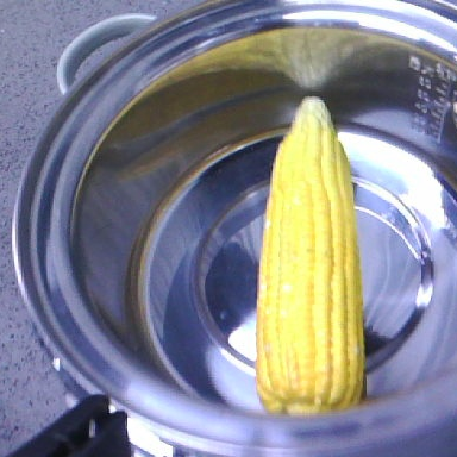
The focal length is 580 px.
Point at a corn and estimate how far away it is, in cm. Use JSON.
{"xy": [311, 357], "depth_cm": 24.9}
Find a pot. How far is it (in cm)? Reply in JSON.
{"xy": [144, 189], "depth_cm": 30.6}
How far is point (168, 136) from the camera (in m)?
0.307
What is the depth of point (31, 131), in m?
0.446
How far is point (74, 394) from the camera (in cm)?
22.2
